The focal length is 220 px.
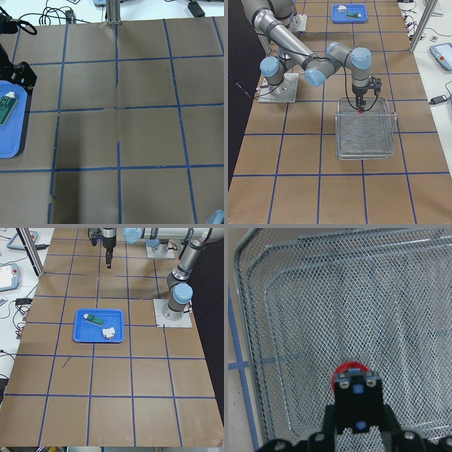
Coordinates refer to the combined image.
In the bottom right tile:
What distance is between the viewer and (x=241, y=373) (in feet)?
1.196

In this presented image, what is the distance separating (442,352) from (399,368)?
0.071 metres

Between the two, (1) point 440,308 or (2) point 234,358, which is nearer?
(1) point 440,308

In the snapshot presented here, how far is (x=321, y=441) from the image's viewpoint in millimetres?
111

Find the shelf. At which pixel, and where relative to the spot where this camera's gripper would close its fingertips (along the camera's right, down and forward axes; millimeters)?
(415, 322), offset (102, -85, 168)

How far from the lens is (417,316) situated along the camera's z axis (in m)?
0.327

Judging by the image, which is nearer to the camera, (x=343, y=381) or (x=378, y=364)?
(x=343, y=381)

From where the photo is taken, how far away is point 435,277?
0.321 metres

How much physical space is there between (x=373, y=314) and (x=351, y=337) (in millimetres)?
49

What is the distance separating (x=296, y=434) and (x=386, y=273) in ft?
0.981

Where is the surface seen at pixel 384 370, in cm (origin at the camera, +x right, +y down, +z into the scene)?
(6.8, 4.8, 33.5)

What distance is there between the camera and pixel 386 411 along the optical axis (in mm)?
138

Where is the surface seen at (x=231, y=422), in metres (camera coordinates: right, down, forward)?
(-0.185, 0.141, 0.370)

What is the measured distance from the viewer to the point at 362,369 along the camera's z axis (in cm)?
25.5

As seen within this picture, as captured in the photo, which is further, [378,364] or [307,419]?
[307,419]

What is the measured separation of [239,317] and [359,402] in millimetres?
296

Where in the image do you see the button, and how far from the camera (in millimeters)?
[355,391], 132 millimeters

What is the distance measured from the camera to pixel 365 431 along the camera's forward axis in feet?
0.438

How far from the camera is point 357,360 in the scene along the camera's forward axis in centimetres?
33.5
